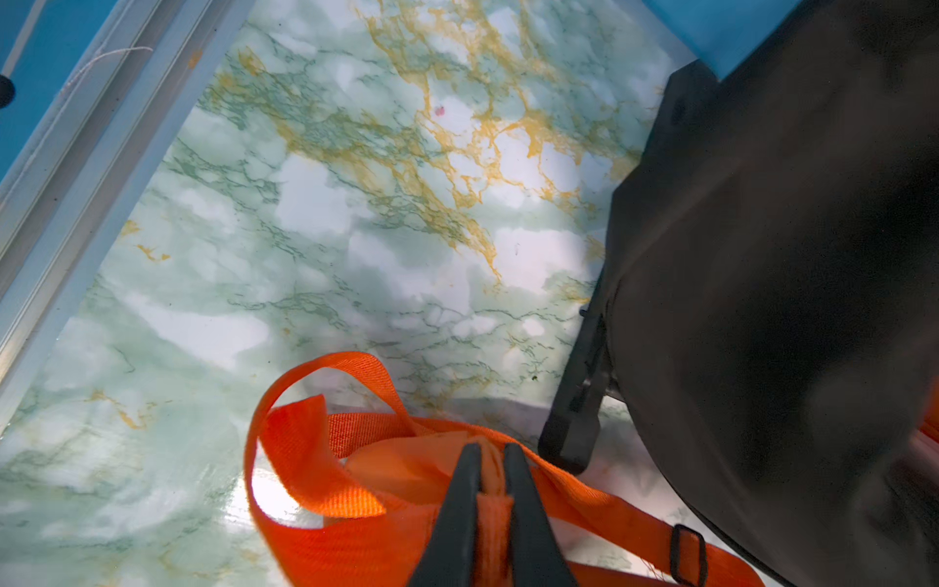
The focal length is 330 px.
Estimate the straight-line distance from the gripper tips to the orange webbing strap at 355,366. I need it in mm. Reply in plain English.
Approximately 125 mm.
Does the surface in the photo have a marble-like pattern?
Yes, the surface has a marble-like pattern.
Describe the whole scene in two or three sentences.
A pale green and white surface with golden veins fills much of the view, with a grooved metal-looking rail and a blue area at the upper left. Orange webbing and fabric lie at the bottom, where the dark tips of a gripper reach in. A large dark item with a black bar-like part along its edge takes up the right side.
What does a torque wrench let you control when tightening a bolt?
It lets you control how much turning force is applied to the bolt.
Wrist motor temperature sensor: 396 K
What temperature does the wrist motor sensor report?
The wrist motor sensor reports 396 K.
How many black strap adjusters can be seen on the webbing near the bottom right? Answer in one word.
One
